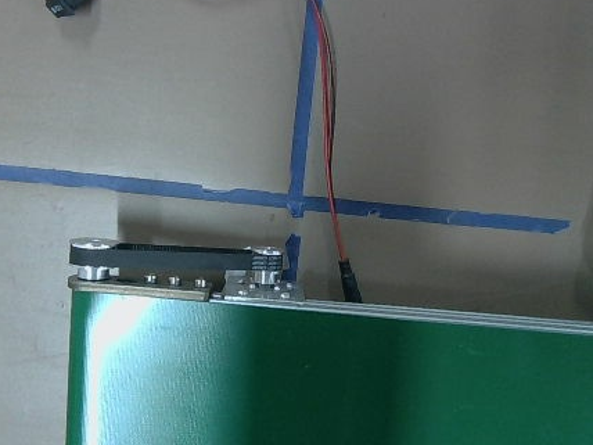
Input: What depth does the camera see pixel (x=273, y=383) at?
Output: 36.4 cm
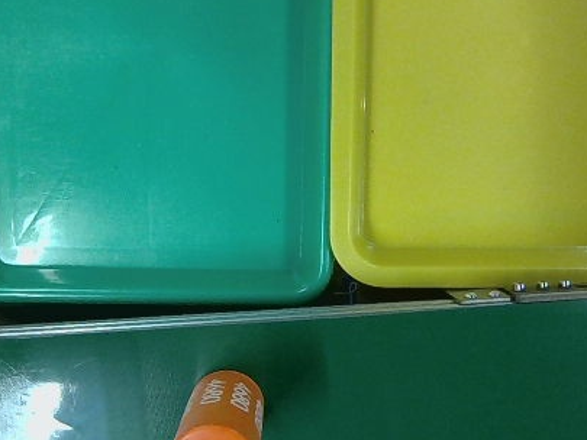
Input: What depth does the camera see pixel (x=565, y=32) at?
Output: 46.2 cm
